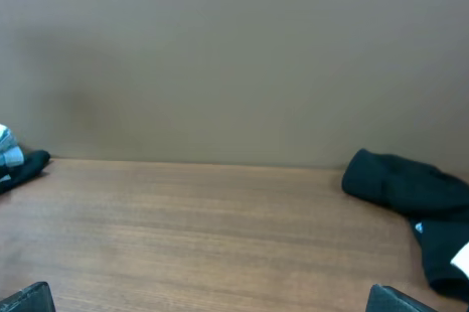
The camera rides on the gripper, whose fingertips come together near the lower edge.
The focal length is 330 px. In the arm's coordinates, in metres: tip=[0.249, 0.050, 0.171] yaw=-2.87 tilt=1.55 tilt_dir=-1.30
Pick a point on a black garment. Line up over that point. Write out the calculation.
Black garment: at (452, 211)
Spot straight below the gripper: below the picture
Gap right in the picture ≈ 0.276 m
Gap up in the picture ≈ 0.268 m
Picture right, in the arm's axes = (cos(yaw), sin(yaw)) = (cos(-2.87), sin(-2.87)) = (-0.963, -0.268)
Picture up, in the arm's axes = (-sin(yaw), cos(yaw)) = (0.268, -0.963)
Move = gap right · picture right + gap up · picture up = 0.276 · (-0.963, -0.268) + 0.268 · (0.268, -0.963) = (-0.194, -0.332) m
New position = tip + move = (0.249, 0.050) + (-0.194, -0.332) = (0.055, -0.282) m
Distance to move = √((-0.194)² + (-0.332)²) = 0.385 m
Lined up to begin with (within 0.02 m)? 0.385 ≥ 0.02, so no
